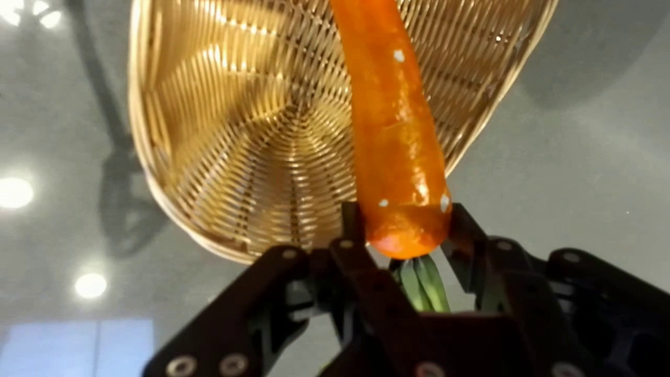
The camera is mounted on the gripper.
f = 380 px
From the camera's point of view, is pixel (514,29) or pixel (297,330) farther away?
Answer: pixel (514,29)
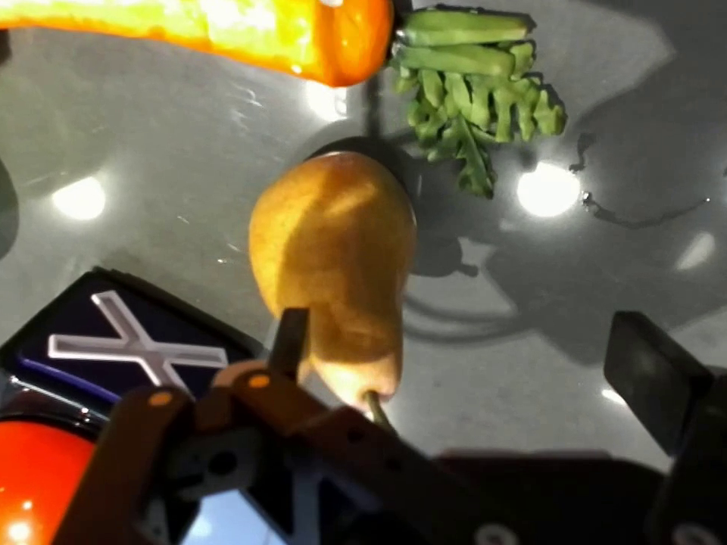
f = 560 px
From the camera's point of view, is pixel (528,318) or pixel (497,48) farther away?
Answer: pixel (528,318)
